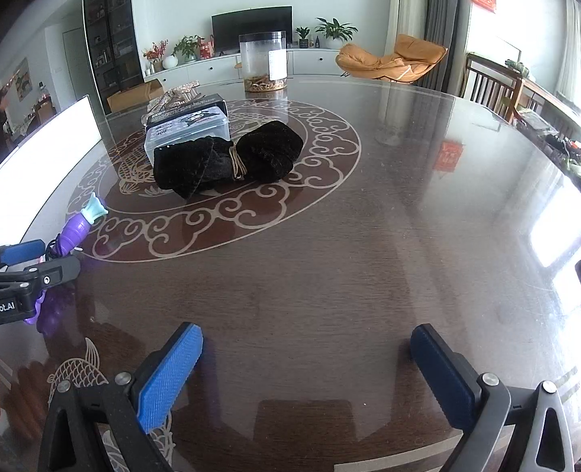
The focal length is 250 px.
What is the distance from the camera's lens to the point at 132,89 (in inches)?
82.34

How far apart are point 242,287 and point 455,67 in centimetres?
274.8

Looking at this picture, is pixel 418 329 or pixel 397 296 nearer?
pixel 418 329

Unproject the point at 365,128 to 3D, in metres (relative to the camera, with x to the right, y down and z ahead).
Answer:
(0.088, -0.130, 0.268)

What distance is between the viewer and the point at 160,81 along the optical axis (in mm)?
2420

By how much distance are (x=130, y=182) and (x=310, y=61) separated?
2.82 metres

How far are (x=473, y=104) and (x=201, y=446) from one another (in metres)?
0.80

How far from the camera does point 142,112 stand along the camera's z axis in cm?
44.0

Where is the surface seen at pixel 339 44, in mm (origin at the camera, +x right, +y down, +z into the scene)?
(508, -2181, 2152)

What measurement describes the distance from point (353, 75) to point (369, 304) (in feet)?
6.75

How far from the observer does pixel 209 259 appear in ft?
0.48

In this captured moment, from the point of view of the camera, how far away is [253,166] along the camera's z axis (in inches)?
6.94

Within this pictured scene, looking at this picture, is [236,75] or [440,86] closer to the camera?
[440,86]

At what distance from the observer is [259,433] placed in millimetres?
80

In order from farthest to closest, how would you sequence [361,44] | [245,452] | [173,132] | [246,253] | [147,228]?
[361,44] → [173,132] → [147,228] → [246,253] → [245,452]

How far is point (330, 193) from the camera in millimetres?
182

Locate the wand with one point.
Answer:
(76,227)

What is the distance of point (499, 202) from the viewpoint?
6.97 inches
